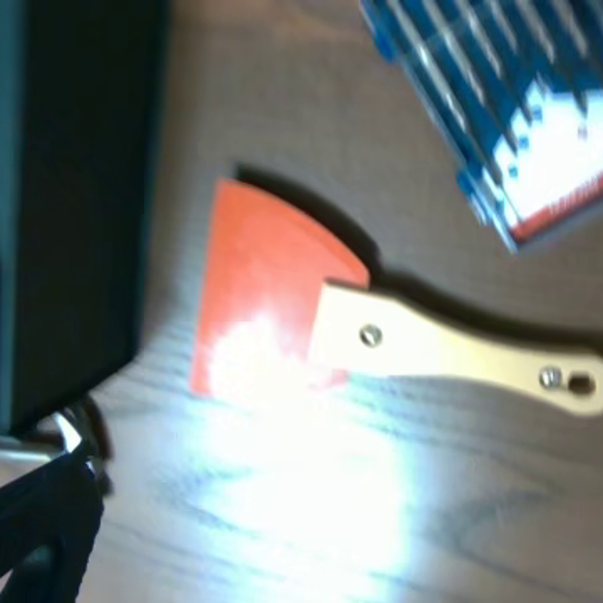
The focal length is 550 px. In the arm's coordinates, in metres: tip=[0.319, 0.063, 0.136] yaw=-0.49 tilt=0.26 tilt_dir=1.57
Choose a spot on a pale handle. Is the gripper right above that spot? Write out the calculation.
Pale handle: pixel (376, 337)
Going straight down, the gripper lands at: (395, 320)
Gap right in the image ≈ -0.008 m
Gap up in the image ≈ -0.008 m
Image right, in the arm's axes = (cos(yaw), sin(yaw)) = (cos(-0.49), sin(-0.49)) = (0.882, -0.471)
Image up, in the arm's axes = (-sin(yaw), cos(yaw)) = (0.471, 0.882)
Move = gap right × image right + gap up × image up = -0.008 × (0.882, -0.471) + (-0.008) × (0.471, 0.882) = (-0.011, -0.003) m
Goal = tip + move = (0.319, 0.063) + (-0.011, -0.003) = (0.308, 0.060) m
Distance to move = √((-0.011)² + (-0.003)²) = 0.011 m
Lined up (within 0.02 m)? 0.011 < 0.02, so yes
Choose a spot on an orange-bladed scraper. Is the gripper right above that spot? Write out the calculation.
Orange-bladed scraper: pixel (297, 327)
Going straight down, the gripper lands at: (395, 320)
Gap right in the image ≈ -0.043 m
Gap up in the image ≈ -0.005 m
Image right, in the arm's axes = (cos(yaw), sin(yaw)) = (cos(-0.49), sin(-0.49)) = (0.882, -0.471)
Image up, in the arm's axes = (-sin(yaw), cos(yaw)) = (0.471, 0.882)
Move = gap right × image right + gap up × image up = -0.043 × (0.882, -0.471) + (-0.005) × (0.471, 0.882) = (-0.040, 0.016) m
Goal = tip + move = (0.319, 0.063) + (-0.040, 0.016) = (0.279, 0.079) m
Distance to move = √((-0.040)² + 0.016²) = 0.043 m
Lined up (within 0.02 m)? 0.043 ≥ 0.02, so no
